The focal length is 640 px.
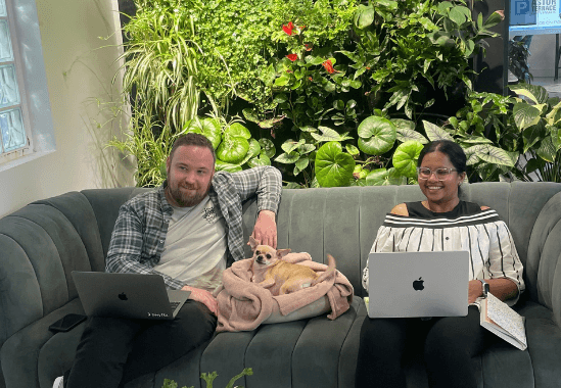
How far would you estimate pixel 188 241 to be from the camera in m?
2.69

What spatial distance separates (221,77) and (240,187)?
111 cm

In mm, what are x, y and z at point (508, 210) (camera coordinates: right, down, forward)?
(950, 70, 2642)

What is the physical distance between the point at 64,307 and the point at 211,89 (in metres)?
1.61

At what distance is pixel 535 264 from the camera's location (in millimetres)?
2493

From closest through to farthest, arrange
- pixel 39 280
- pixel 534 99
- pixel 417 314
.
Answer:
pixel 417 314
pixel 39 280
pixel 534 99

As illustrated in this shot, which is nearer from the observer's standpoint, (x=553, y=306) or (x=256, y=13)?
(x=553, y=306)

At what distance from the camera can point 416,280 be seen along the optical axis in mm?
1984

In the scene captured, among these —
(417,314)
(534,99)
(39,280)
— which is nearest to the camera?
(417,314)

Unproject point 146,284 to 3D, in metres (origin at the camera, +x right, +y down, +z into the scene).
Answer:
(-0.43, 0.29, 2.10)

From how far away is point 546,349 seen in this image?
202 centimetres

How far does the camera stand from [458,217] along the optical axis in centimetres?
242

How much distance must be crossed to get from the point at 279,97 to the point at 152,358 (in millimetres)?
2027

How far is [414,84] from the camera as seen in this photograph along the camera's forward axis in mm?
3712

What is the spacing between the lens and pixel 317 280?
240 cm

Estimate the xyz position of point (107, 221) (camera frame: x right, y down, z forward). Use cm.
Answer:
(-80, 13, 303)

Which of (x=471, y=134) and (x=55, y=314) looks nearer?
(x=55, y=314)

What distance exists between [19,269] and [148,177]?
1.35m

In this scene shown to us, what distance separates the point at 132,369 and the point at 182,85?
2.02 metres

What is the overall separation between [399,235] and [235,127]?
4.98 feet

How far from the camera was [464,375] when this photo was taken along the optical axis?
6.23 ft

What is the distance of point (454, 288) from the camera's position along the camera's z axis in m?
2.00

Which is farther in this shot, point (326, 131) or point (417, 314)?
point (326, 131)
